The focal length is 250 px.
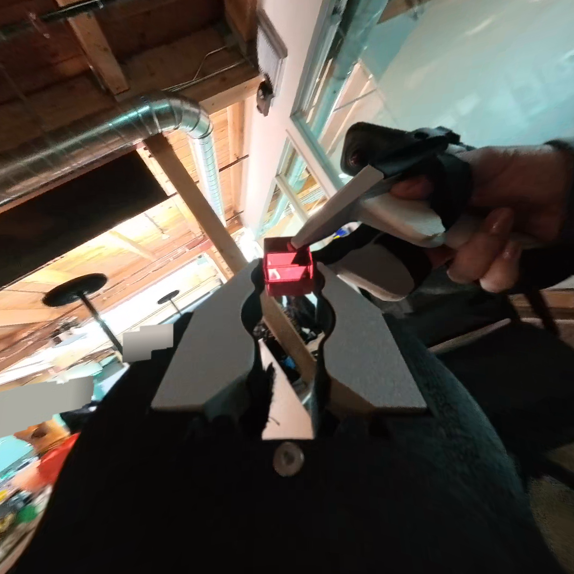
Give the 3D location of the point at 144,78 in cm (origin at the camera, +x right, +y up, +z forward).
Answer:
(-123.4, 180.0, 221.3)

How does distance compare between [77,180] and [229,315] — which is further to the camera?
[77,180]

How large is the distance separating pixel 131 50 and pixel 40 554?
10.491 feet

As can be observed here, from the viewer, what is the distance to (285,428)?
0.64 meters

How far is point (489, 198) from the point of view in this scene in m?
0.15

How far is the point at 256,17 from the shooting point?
211.5 cm

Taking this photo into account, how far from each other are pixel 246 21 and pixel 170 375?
9.944ft

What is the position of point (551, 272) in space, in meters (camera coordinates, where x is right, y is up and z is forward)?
(0.147, 0.008, 0.137)

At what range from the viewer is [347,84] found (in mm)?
2652

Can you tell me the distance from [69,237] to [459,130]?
10.161 feet

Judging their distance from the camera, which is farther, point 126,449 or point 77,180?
point 77,180

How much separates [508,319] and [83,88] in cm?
329.5

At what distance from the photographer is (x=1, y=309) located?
459.3cm

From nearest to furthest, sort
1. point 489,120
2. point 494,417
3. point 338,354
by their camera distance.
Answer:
point 338,354, point 494,417, point 489,120

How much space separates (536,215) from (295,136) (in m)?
2.88

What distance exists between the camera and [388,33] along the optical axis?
276.3 centimetres

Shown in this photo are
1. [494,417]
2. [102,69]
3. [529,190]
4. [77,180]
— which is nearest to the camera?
[529,190]

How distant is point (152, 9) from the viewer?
1.99m

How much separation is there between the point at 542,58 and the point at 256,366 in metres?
1.96

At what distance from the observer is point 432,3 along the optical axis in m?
2.58

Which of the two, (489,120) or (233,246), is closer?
(489,120)

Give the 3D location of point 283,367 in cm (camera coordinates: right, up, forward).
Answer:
(-3.8, -88.2, 270.2)

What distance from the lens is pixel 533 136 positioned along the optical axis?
4.264ft
